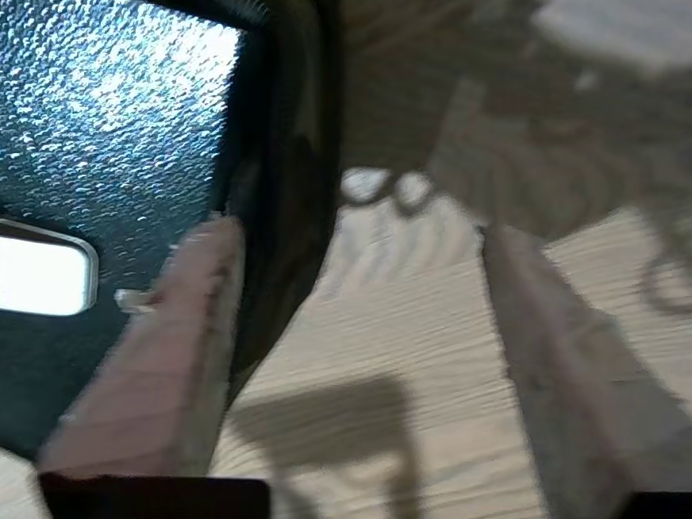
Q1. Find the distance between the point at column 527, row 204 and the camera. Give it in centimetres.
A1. ~29.5 centimetres.

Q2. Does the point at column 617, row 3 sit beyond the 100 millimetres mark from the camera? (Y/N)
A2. Y.

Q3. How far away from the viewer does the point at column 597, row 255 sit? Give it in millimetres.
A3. ~311 millimetres.

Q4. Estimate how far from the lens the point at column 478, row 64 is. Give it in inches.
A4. ~10.3 inches.

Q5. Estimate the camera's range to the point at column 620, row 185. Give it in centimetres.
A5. ~29.0 centimetres.

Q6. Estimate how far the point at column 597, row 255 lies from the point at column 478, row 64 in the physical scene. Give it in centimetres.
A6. ~13.6 centimetres.

